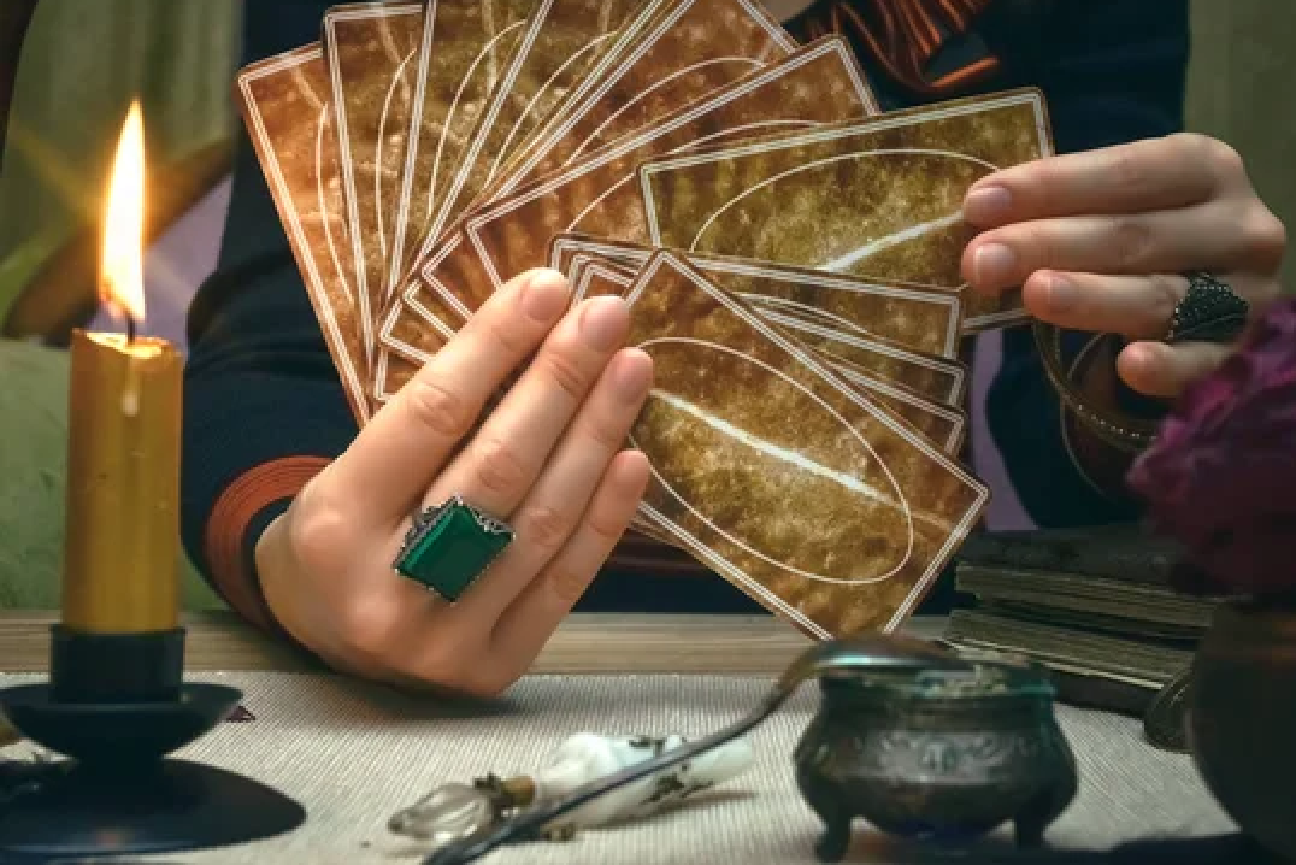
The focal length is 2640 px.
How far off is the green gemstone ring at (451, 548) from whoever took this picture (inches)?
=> 24.9 inches
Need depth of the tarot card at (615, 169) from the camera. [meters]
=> 0.671 meters
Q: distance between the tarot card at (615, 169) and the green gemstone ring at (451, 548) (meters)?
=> 0.108 meters
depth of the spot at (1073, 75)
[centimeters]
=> 96.5 centimeters
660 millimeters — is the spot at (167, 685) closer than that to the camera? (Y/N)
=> Y
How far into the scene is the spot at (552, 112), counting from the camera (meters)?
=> 0.691 meters
